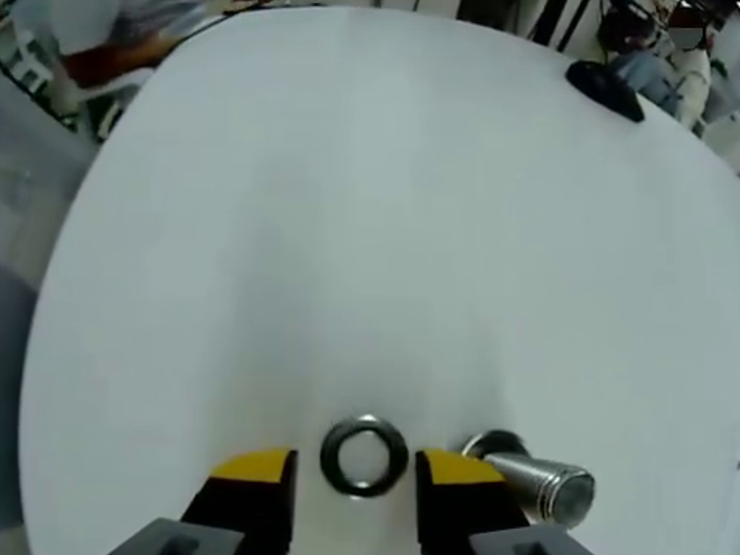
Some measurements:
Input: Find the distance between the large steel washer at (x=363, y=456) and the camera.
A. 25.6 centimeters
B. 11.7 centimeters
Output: B
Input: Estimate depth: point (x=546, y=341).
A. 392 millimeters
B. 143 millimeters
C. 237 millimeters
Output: B
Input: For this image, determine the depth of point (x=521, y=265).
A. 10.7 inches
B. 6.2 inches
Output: B
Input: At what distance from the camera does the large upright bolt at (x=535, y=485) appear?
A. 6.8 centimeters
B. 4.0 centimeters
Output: A
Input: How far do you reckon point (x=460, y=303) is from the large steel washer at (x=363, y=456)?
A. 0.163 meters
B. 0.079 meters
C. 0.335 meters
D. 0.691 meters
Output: B
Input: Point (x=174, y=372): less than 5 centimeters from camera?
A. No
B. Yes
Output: A
